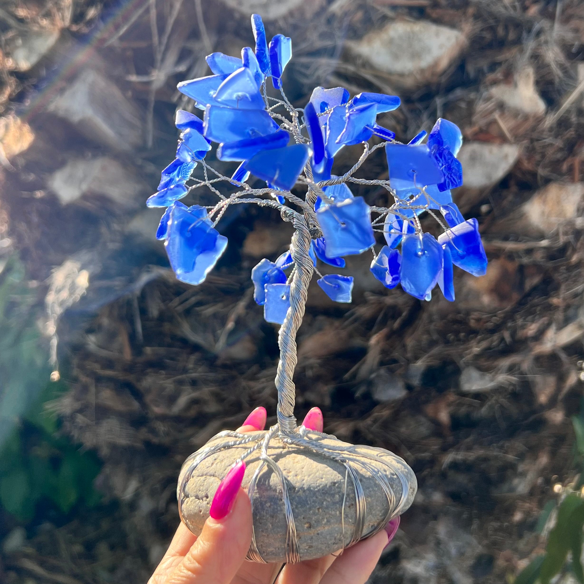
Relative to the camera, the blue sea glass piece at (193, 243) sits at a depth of 23.2 centimeters.
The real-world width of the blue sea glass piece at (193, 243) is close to 2.3 centimeters.
